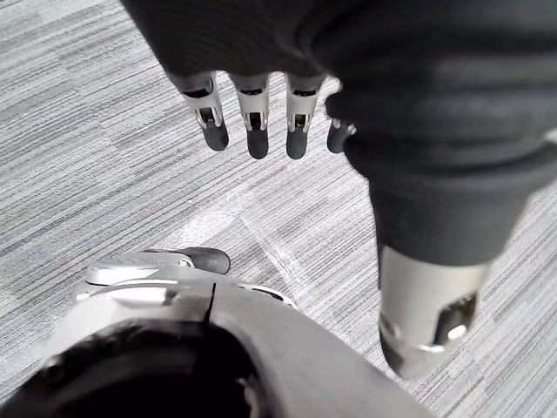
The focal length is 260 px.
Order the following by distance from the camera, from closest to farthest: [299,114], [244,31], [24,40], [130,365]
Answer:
[244,31] < [130,365] < [299,114] < [24,40]

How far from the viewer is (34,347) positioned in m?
0.474

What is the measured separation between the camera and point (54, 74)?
0.500 metres

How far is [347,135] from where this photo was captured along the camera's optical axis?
0.582 ft

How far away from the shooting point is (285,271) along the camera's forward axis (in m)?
0.588

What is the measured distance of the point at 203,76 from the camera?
11.5 centimetres

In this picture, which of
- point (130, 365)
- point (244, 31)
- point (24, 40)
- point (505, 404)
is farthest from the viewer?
point (505, 404)

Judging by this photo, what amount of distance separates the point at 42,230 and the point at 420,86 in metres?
0.646

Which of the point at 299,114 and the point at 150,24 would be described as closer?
the point at 150,24

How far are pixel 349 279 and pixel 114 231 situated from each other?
0.511 m

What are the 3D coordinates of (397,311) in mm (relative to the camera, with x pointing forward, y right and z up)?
(80, 34, -29)

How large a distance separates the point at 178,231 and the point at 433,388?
0.721 meters

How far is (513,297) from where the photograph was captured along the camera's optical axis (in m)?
0.746

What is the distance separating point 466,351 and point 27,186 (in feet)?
3.459

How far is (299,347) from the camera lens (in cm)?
11.9

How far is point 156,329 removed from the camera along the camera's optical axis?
0.431 ft

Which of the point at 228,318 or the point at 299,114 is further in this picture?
the point at 299,114

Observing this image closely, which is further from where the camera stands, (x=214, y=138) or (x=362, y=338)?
(x=362, y=338)

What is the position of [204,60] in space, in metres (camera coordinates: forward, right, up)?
(0.084, -0.026, 0.050)

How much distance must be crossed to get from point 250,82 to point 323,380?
135 mm

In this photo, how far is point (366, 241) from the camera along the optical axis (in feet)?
2.100

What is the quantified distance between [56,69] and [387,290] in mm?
701

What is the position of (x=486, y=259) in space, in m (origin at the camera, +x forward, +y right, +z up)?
(0.066, 0.050, -0.011)
